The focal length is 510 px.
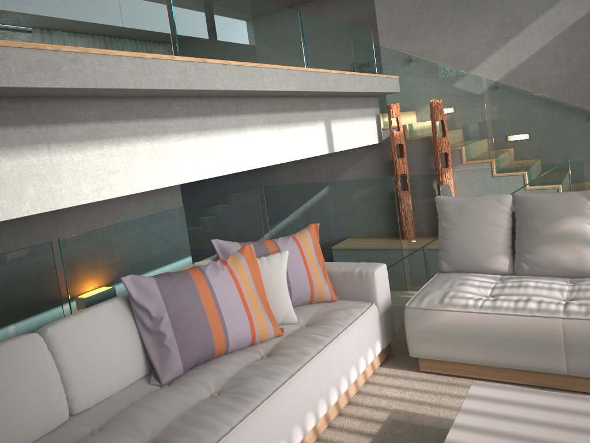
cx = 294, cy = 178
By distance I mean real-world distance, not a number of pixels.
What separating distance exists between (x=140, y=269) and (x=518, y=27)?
5.69 m

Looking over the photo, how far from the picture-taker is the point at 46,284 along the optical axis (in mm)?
3063

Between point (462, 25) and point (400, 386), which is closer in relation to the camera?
point (400, 386)

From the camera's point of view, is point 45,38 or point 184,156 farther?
point 184,156

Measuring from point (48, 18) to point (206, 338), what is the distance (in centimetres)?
176

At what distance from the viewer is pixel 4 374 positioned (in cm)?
190

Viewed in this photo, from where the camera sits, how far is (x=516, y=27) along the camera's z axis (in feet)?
21.9

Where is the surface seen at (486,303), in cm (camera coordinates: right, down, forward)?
(100, 65, 267)

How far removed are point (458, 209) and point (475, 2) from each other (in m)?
4.66

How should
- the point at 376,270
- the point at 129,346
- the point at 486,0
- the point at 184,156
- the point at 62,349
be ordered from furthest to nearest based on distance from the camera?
1. the point at 486,0
2. the point at 184,156
3. the point at 376,270
4. the point at 129,346
5. the point at 62,349

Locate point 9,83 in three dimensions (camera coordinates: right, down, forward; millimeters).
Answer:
(-1207, -403, 2152)

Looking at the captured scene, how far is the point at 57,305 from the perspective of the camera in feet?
10.2

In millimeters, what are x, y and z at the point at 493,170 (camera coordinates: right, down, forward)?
(1478, -61, 3792)

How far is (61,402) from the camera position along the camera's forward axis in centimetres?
202

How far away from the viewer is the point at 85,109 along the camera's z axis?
9.16 ft

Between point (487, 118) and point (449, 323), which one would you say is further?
point (487, 118)

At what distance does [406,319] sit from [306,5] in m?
9.56

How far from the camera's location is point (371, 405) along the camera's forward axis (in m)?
2.60

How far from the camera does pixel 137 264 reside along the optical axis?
364 cm

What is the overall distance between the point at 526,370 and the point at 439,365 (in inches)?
17.8

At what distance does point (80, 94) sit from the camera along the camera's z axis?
265 centimetres

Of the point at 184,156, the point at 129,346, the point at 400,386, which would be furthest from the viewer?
the point at 184,156

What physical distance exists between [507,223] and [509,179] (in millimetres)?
690
